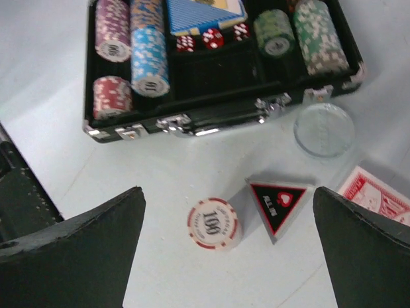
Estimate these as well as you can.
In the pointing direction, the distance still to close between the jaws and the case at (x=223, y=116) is 0.144 meters.
